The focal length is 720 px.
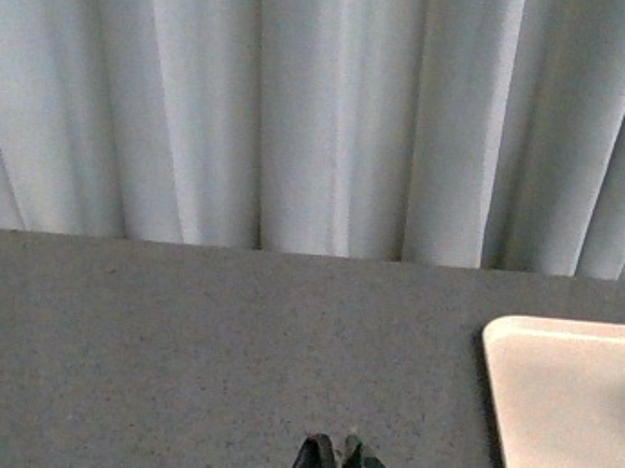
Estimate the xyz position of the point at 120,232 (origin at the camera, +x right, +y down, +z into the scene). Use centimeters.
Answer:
(-19.3, -0.2, 71.6)

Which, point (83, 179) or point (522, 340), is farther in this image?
point (83, 179)

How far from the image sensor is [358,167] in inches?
25.82

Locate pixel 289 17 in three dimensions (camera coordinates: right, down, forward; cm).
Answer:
(-1.8, -16.5, 57.0)

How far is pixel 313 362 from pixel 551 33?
0.313 m

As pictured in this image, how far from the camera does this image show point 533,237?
0.659 metres

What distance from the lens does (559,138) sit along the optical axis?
60.9cm

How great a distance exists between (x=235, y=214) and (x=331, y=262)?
0.344 feet

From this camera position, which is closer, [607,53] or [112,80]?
[607,53]

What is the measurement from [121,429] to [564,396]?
0.299m

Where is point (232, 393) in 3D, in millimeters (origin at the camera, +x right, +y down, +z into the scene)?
(-55, 108, 482)

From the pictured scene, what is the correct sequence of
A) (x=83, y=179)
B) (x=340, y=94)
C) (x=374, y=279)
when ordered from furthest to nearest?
(x=83, y=179)
(x=374, y=279)
(x=340, y=94)

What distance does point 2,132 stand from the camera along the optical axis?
2.046 feet

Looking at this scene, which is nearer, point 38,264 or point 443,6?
point 443,6

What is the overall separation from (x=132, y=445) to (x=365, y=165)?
33.7cm

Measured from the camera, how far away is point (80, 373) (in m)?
0.494

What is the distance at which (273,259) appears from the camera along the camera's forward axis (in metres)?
0.673

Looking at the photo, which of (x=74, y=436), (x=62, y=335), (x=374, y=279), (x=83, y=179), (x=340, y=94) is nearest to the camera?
(x=74, y=436)

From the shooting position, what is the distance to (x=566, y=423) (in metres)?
0.471

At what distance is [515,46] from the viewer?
1.904 feet

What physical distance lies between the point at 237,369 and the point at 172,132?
225 mm

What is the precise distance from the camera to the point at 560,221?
2.073 feet

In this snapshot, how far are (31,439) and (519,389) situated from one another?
328 millimetres
